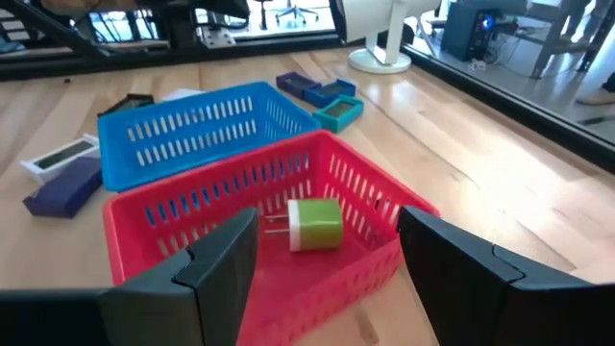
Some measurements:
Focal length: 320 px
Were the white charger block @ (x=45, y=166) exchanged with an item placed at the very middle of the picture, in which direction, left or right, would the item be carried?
left
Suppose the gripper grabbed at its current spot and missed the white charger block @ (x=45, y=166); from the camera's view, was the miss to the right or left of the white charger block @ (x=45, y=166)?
right
